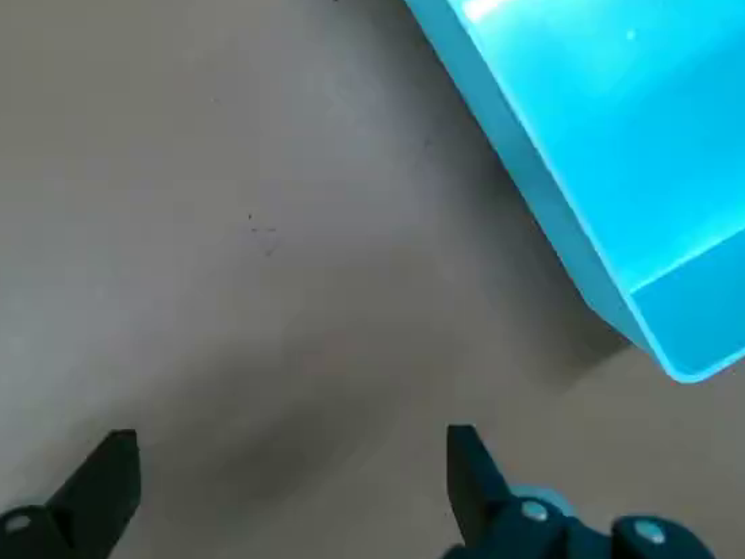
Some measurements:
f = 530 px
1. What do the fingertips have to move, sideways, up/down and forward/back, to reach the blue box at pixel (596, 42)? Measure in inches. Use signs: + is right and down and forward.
[7.2, -6.5, 8.0]
